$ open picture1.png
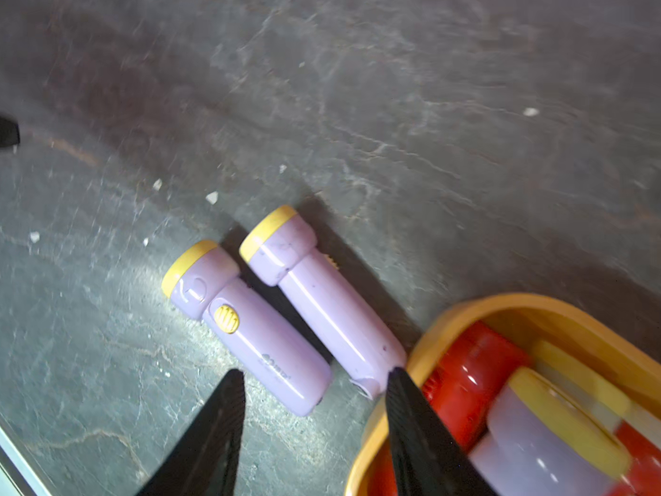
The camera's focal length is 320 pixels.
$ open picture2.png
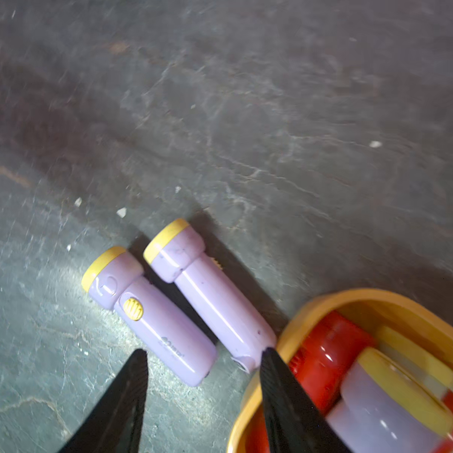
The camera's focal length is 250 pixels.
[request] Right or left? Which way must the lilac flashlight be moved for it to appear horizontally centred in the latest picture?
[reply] right
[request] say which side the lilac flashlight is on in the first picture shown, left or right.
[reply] left
